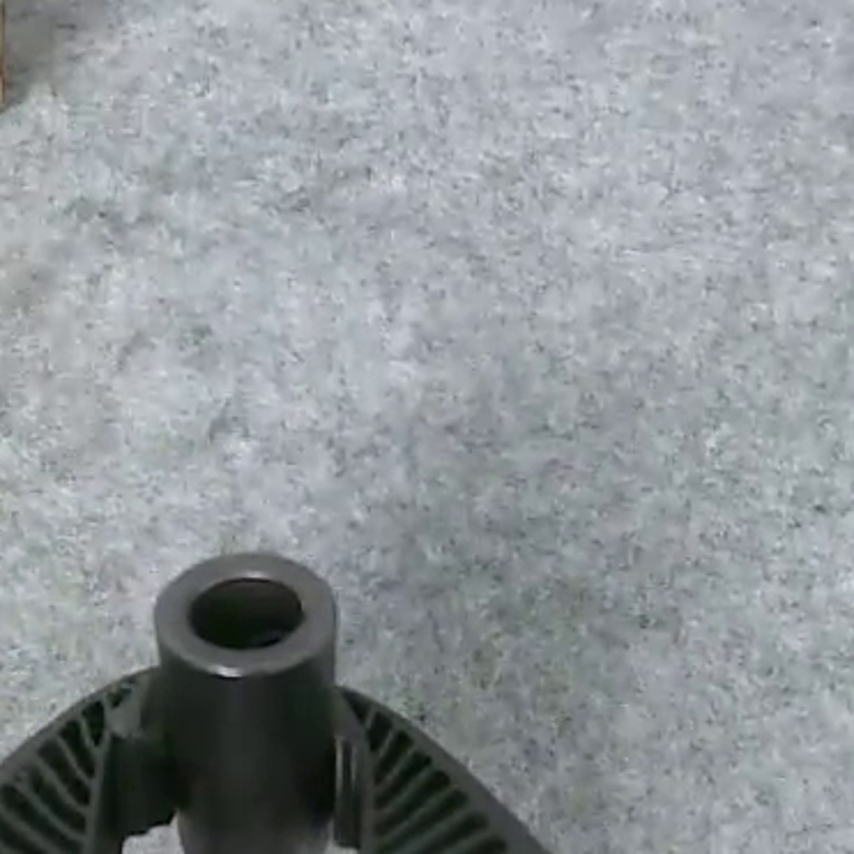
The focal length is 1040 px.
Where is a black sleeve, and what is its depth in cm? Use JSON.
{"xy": [247, 698], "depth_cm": 11.1}
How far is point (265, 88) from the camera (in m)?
0.284
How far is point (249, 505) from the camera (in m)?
0.244
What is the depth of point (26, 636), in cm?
23.0
